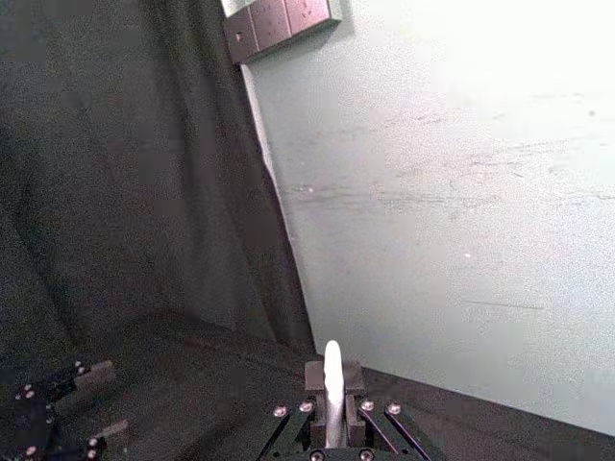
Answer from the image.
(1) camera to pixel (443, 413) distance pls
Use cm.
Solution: 38.4
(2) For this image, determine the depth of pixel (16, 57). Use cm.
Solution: 62.8
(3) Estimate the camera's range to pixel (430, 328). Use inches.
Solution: 30.3
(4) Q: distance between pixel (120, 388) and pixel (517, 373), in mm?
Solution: 679
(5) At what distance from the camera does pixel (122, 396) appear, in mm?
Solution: 548
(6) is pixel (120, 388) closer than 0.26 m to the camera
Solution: No
